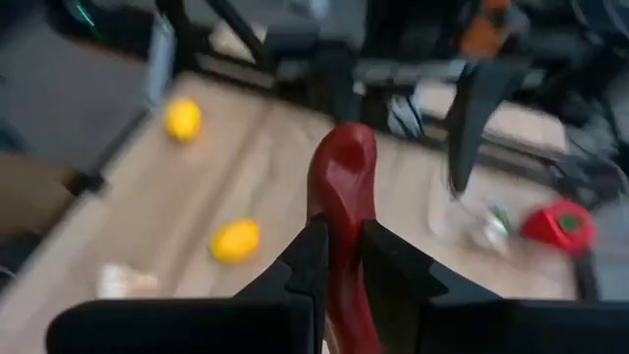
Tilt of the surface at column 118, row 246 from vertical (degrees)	90
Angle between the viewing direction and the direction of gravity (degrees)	32
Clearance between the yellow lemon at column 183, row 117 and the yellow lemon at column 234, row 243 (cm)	17.9
